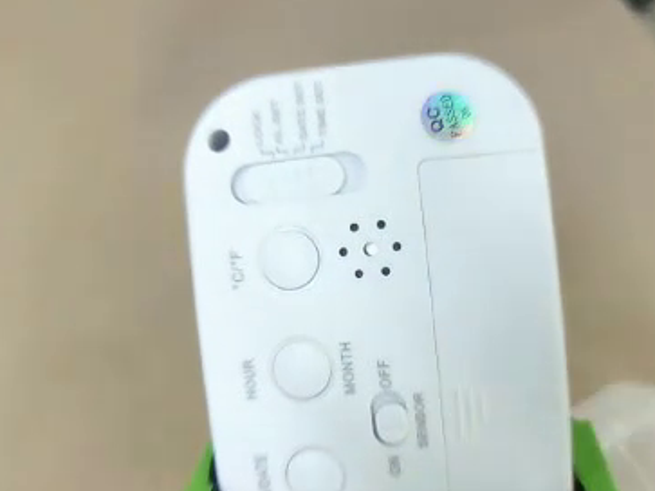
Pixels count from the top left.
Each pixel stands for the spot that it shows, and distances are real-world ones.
Measure the straight-line distance from the spot at x=31, y=105 to the spot at x=553, y=130. Answer: 31.0 centimeters
Distance from the spot at x=545, y=311 to the spot at x=542, y=412? Answer: 1.8 centimeters
What distance is the spot at x=31, y=105 from the camera at? Answer: 37.5 centimeters
How distant is the spot at x=114, y=118 from the spot at x=545, y=132? Answer: 24.5 centimeters
What's the distance from my viewpoint to the spot at x=545, y=311? Answer: 10.7 centimeters
